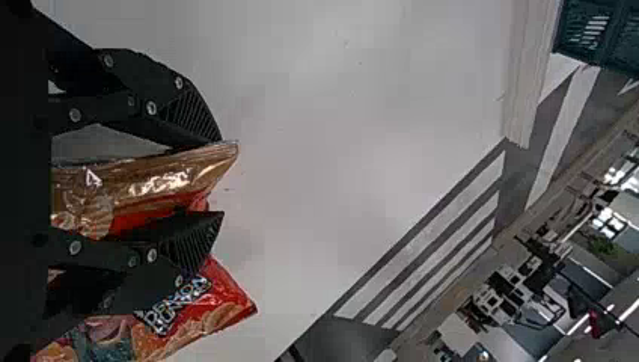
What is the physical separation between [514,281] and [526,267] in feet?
1.430

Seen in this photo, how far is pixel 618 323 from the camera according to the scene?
4.761 m

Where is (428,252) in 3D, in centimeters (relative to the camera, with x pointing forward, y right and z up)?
(364.6, 116.1, -81.6)

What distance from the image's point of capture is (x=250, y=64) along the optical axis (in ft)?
0.725

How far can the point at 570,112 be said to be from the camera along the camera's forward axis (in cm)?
361.8

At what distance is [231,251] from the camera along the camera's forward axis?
0.329 m

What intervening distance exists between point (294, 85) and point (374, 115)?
109mm

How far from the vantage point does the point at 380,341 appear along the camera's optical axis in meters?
5.198

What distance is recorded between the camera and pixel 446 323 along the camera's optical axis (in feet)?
25.070

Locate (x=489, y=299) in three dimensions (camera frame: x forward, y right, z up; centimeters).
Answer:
(789.3, 398.9, -291.0)

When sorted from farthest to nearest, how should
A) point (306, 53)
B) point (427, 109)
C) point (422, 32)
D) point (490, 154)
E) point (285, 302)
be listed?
point (490, 154)
point (285, 302)
point (427, 109)
point (422, 32)
point (306, 53)

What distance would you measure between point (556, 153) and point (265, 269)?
5.281 m

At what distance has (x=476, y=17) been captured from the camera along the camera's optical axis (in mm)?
336

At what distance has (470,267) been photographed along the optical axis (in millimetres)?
6032

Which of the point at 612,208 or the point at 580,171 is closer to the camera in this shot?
the point at 580,171

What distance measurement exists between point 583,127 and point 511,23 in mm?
5311

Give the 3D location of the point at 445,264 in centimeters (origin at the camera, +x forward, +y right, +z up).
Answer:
(453.8, 167.7, -118.4)

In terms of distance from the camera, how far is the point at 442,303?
6.241 metres

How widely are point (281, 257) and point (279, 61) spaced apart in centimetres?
23.6

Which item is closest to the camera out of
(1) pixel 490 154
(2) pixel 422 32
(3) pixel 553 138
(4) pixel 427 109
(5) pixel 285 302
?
(2) pixel 422 32

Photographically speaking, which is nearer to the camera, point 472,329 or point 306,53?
point 306,53

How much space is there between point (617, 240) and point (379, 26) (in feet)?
52.305

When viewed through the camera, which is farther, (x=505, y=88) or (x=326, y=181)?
(x=505, y=88)
